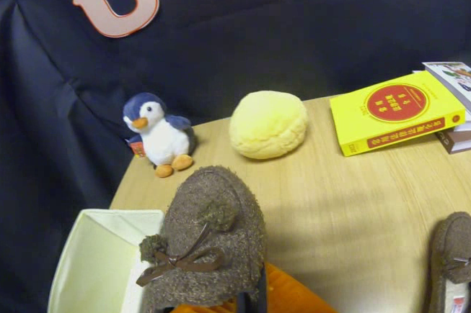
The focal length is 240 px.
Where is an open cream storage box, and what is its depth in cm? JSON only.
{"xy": [91, 274], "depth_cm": 28.8}
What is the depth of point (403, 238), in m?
0.298
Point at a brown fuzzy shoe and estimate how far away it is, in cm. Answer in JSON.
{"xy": [210, 239], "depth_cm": 12.1}
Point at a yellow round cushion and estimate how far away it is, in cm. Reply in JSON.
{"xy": [267, 124], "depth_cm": 43.3}
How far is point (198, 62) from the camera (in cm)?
62.1
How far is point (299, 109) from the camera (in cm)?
44.9
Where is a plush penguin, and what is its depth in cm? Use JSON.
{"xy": [159, 134], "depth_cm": 52.2}
